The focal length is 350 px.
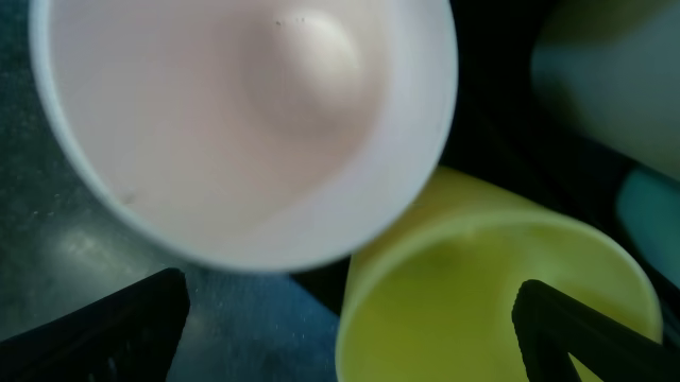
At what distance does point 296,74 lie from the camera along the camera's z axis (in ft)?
0.46

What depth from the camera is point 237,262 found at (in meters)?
0.07

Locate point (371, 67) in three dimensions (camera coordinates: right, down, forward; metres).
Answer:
(0.015, -0.048, 0.131)

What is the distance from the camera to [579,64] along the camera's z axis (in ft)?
0.34

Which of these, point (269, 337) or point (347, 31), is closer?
point (347, 31)

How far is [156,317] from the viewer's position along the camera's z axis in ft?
0.27

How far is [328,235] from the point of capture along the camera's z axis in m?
0.07

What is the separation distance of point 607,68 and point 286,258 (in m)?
0.10

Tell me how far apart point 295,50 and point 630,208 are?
0.16m

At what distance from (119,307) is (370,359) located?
0.239ft

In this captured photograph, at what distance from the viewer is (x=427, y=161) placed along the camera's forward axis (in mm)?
68

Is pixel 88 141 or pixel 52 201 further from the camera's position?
pixel 52 201

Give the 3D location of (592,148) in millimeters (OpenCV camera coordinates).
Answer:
(113, -19, 148)

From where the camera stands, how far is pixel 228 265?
7.1 centimetres

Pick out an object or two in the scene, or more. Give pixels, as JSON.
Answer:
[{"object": "yellow cup", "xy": [489, 287]}, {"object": "pale cup", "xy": [244, 117]}]

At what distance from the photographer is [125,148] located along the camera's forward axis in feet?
0.23

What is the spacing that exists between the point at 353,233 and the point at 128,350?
5.4 cm

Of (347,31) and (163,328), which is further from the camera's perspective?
(347,31)
